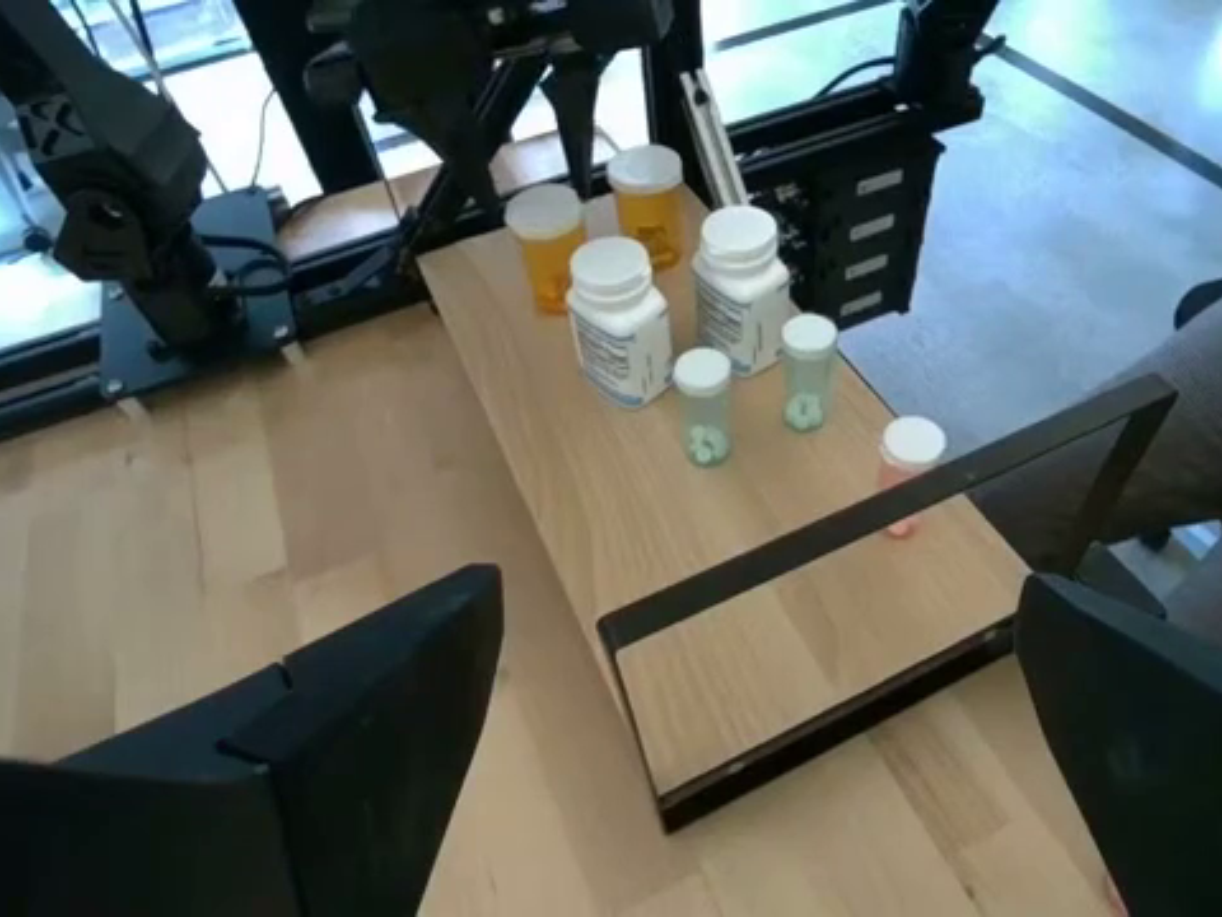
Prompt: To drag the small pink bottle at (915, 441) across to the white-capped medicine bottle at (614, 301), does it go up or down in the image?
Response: up

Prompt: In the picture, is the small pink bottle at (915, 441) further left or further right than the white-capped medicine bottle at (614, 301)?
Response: right

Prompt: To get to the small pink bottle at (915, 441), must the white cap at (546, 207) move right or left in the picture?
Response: right

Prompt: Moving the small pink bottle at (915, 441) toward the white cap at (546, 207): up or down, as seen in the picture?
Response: up

